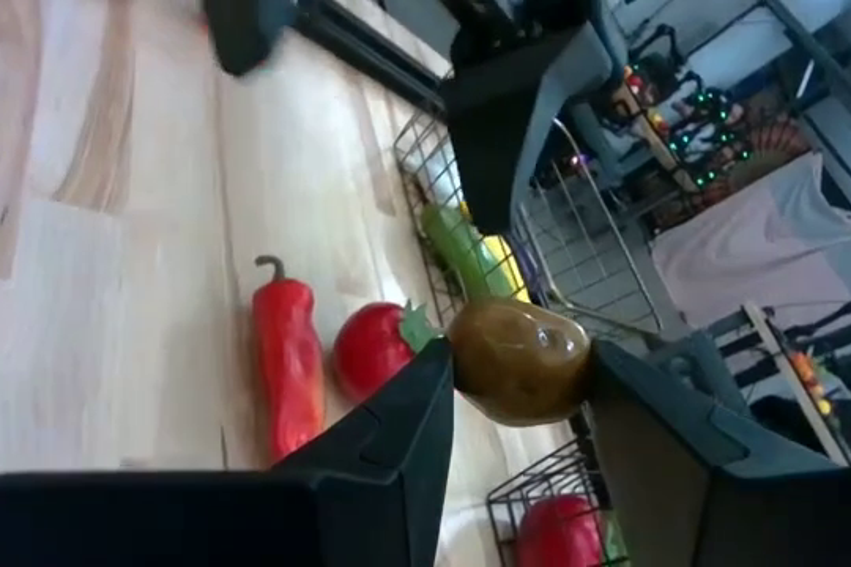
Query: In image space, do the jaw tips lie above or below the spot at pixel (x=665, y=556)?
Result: above
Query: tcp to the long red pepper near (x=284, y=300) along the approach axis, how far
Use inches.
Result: 6.6in
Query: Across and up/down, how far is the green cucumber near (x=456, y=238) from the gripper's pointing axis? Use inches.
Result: 1.3in to the left, 2.9in down
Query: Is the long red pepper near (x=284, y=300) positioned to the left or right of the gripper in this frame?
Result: left
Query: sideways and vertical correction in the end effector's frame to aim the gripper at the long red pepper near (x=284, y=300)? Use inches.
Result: 4.7in to the left, 2.2in down
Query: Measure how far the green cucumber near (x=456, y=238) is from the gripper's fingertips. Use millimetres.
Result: 366mm
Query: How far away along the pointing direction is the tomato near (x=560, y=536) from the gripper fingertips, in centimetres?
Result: 16.3cm
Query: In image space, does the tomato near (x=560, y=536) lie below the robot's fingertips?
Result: yes
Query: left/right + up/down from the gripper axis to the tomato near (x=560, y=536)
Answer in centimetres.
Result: 4.2cm to the right, 22.4cm down
